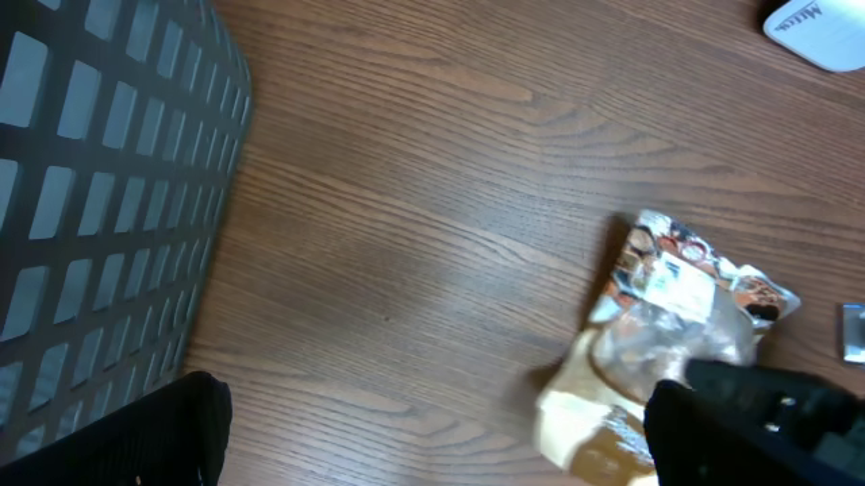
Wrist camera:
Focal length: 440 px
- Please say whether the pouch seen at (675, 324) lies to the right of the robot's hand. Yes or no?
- yes
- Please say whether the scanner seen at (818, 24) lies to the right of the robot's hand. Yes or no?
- yes
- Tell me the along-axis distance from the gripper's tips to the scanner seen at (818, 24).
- 0.308 metres
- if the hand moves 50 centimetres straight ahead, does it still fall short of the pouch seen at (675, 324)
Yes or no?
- no
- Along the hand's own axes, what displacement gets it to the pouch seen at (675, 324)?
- 0.191 metres right, then 0.137 metres down, then 0.212 metres forward
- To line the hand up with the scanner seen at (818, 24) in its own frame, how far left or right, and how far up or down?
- 0.298 metres right, then 0.076 metres up
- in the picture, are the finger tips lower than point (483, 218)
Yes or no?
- yes
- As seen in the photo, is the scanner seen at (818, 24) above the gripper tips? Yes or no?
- yes
